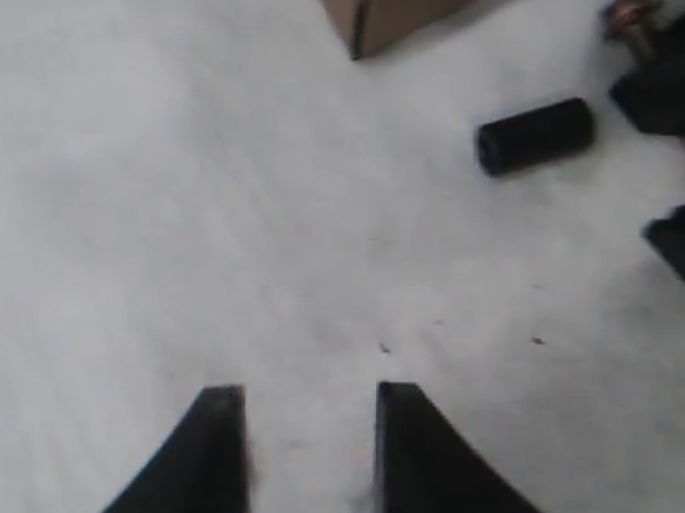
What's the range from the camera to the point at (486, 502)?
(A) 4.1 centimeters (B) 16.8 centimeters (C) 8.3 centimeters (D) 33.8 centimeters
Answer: C
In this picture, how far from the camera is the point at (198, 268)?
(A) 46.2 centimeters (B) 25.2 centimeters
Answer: B
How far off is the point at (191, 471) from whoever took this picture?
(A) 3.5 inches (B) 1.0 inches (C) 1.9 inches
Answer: A
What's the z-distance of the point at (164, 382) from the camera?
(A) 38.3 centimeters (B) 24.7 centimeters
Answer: B
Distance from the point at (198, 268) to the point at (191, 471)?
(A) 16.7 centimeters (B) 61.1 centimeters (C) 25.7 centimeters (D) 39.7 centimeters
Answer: A
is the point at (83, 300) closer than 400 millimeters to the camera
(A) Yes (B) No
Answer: A
